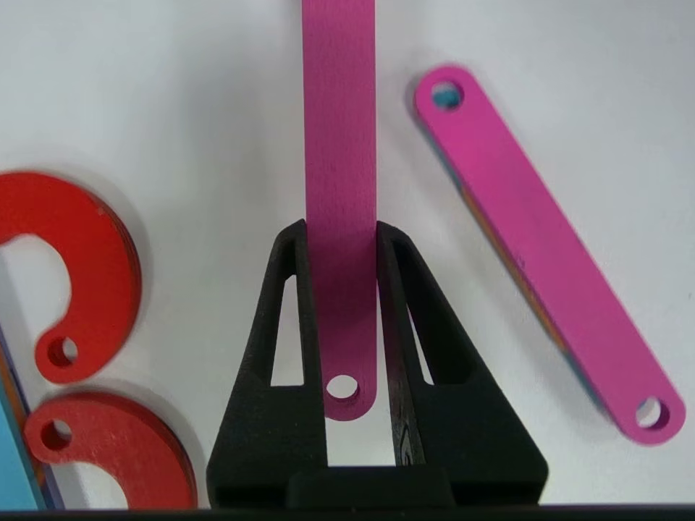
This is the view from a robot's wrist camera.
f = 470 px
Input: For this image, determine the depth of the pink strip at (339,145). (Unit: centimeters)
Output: 11 cm
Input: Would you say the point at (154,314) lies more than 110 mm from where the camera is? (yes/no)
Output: yes
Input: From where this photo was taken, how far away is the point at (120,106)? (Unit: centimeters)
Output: 15 cm
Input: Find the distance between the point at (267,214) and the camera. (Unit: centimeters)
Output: 15 cm
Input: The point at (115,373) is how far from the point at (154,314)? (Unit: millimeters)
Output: 23 mm
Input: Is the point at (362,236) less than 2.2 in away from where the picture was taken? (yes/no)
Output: no
